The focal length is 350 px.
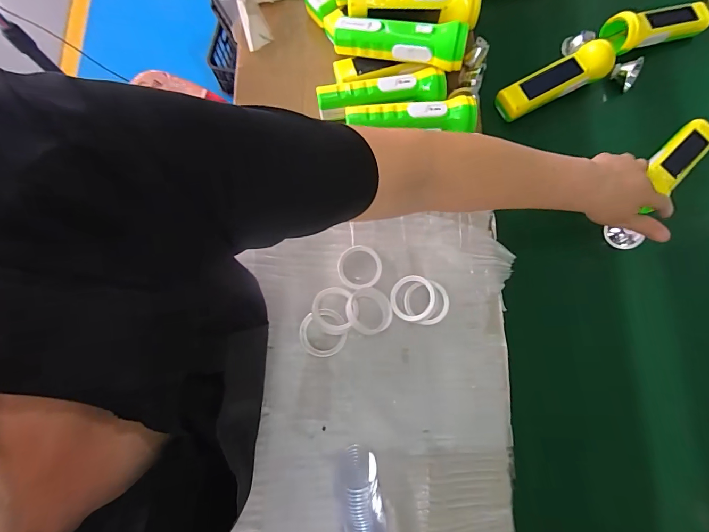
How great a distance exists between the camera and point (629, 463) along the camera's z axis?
58.8cm

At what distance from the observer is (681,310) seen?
2.143ft

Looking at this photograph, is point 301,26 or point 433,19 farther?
point 301,26

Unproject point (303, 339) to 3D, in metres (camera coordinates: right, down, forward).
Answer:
(-0.058, 0.085, 0.400)

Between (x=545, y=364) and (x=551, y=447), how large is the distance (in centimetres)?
17.2

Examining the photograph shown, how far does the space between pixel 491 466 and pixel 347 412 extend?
17.2 centimetres

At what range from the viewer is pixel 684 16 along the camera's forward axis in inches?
18.31

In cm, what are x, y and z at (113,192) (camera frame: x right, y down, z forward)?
(-10.3, -3.1, 15.2)

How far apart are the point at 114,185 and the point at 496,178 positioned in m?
0.283

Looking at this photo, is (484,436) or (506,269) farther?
(506,269)

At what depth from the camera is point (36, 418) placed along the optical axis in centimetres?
15.9

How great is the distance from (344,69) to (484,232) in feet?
0.956

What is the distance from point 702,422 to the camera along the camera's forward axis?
572mm

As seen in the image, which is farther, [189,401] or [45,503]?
[189,401]

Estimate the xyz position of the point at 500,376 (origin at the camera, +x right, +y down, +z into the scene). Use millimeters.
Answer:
(172, 130, 400)

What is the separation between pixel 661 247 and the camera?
0.676 m

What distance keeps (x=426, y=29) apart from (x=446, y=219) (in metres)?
0.224

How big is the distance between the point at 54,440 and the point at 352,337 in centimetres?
27.9

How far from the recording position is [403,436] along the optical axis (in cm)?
38.8

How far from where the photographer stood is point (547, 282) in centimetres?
81.6

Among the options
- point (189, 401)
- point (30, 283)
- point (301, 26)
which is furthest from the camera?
point (301, 26)

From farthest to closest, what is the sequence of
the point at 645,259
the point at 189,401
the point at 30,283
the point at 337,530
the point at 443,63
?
the point at 645,259 → the point at 443,63 → the point at 337,530 → the point at 189,401 → the point at 30,283

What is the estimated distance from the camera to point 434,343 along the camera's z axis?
16.08 inches
